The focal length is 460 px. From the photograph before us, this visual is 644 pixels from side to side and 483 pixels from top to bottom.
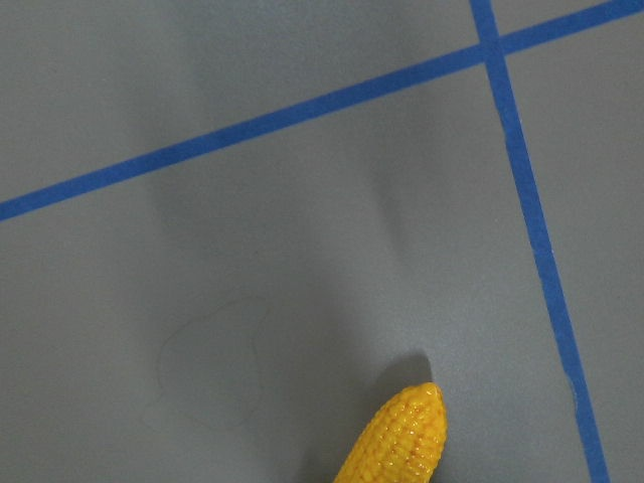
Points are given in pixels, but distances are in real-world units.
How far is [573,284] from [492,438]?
10.1 cm

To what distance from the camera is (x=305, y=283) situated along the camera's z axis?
26.6 centimetres

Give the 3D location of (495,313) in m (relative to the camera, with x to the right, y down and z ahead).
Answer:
(0.098, 0.042, 0.262)

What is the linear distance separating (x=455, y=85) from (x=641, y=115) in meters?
0.098

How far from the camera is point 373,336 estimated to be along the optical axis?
0.268 meters

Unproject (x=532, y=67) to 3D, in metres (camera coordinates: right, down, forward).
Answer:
(0.109, -0.089, 0.241)

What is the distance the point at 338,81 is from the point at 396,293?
0.121 m

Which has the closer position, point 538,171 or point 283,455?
point 538,171

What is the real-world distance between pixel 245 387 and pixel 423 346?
0.108 metres

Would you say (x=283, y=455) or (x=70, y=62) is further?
(x=283, y=455)

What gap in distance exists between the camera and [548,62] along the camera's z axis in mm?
240

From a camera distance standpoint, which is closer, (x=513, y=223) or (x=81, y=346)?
(x=513, y=223)

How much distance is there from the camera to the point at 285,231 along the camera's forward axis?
26.2cm

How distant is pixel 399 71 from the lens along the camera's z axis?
0.804 ft

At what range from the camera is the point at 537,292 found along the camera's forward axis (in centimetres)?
25.8

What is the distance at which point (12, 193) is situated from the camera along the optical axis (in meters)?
0.268

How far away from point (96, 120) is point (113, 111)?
0.037ft

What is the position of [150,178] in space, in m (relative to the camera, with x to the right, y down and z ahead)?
(-0.097, -0.035, 0.262)

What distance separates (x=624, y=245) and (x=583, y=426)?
107 millimetres

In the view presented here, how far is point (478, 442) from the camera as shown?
274 mm

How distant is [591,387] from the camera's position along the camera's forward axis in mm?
264
